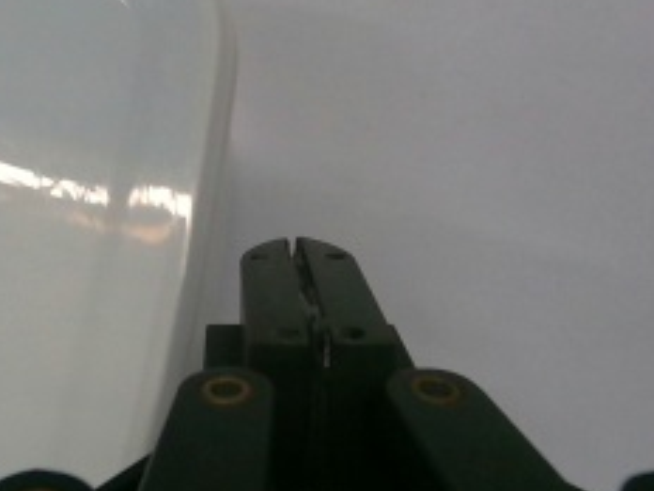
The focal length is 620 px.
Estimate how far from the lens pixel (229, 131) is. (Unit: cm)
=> 16.9 centimeters
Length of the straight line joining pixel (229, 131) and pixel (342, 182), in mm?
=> 34 millimeters
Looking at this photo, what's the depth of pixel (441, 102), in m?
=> 0.177 meters
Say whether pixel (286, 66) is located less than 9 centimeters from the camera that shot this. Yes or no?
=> no
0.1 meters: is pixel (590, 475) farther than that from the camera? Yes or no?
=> yes
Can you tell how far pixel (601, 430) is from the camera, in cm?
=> 15.7 centimeters
